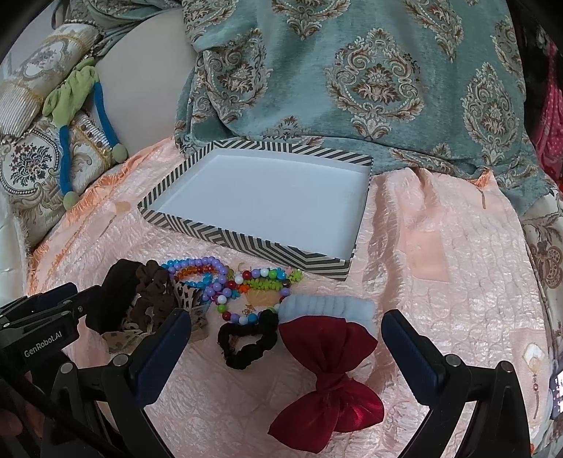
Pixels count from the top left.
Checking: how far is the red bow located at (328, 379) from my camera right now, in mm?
approximately 128 mm
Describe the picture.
A gripper reaches over a pale pink cover on a sofa, where hair accessories and colourful beads lie in front of an open box with striped edges.
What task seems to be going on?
The gripper seems to be picking up small accessories, perhaps to put them in the empty box.
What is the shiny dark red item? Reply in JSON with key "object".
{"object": "bow"}
